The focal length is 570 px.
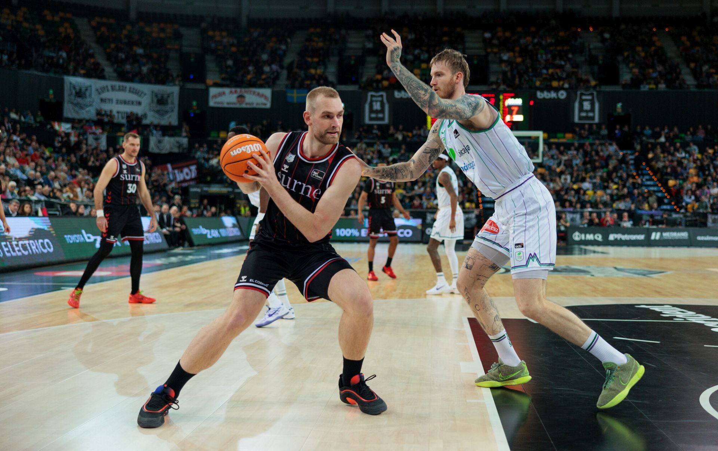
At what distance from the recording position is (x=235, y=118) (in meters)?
31.8

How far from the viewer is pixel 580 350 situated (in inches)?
198

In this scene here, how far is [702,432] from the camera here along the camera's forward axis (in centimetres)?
304

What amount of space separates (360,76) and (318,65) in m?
2.64

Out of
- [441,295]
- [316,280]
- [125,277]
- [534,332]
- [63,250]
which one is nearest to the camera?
[316,280]

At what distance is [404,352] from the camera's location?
16.3 feet

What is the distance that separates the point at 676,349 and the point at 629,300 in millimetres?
3293

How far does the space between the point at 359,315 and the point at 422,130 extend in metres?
28.4

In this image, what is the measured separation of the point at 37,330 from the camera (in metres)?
5.66

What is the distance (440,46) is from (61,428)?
33.8 meters

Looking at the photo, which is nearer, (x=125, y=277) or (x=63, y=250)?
(x=125, y=277)

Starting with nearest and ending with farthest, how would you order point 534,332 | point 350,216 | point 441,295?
point 534,332 < point 441,295 < point 350,216

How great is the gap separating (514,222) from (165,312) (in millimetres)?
4694

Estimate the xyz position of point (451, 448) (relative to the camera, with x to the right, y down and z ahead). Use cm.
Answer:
(47, 112, 285)

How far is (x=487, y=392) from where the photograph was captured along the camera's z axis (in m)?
3.86

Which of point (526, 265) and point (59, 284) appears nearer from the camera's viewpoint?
point (526, 265)

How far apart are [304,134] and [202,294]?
554 cm

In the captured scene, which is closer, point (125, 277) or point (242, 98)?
point (125, 277)

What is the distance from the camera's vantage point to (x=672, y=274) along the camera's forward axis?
39.1 feet

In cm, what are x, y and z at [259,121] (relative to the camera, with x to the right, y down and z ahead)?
(-553, -577, 3169)

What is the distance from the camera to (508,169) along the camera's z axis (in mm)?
3752

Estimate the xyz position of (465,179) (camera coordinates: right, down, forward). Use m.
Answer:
(5.40, -2.36, 28.94)

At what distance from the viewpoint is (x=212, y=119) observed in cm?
3152
